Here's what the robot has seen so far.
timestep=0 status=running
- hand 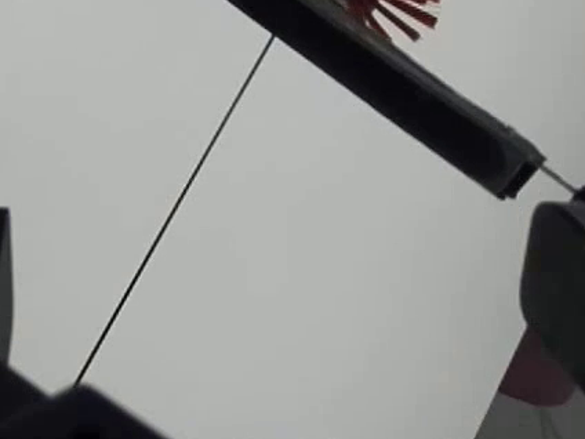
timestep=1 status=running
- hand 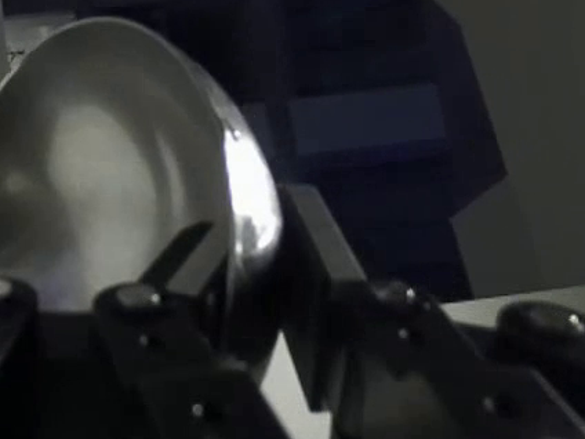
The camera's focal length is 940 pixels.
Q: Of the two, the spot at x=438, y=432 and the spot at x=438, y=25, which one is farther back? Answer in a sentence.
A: Between the spot at x=438, y=432 and the spot at x=438, y=25, the greater distance from the camera belongs to the spot at x=438, y=25.
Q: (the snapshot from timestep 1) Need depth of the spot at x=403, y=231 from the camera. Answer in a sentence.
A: The camera is separated from the spot at x=403, y=231 by 126.2 inches.
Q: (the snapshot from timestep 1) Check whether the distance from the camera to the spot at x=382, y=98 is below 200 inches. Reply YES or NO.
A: YES.
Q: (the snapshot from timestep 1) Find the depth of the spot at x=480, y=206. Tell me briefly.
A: The spot at x=480, y=206 sits 119.6 inches from the camera.
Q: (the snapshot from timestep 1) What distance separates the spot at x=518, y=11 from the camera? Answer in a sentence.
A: Looking through the camera, the spot at x=518, y=11 is about 122.0 inches away.
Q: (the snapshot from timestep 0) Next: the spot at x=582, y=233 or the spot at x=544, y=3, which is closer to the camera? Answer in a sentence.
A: Of the spot at x=582, y=233 and the spot at x=544, y=3, nearest the camera position is the spot at x=582, y=233.
